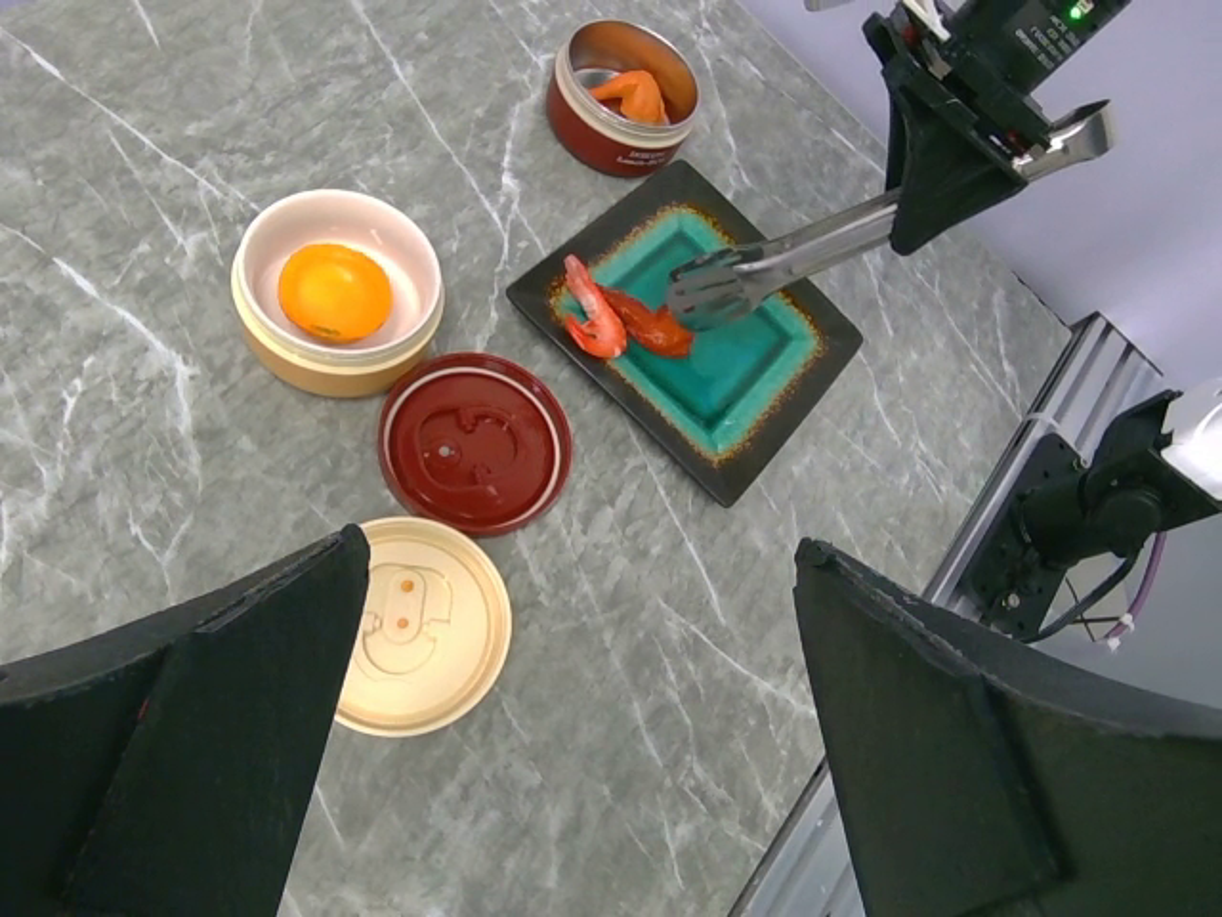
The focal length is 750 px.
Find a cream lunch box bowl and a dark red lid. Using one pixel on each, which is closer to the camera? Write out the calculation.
Cream lunch box bowl: at (258, 325), depth ≈ 40.2 cm
Dark red lid: at (474, 440), depth ≈ 46.7 cm
Comparison: 40.2 < 46.7
Closer: cream lunch box bowl
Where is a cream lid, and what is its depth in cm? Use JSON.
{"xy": [421, 625], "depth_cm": 41.5}
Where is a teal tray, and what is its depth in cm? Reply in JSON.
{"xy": [755, 383], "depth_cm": 55.2}
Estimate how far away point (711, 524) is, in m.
0.509
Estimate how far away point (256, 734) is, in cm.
10.4
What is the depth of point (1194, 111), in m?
0.605
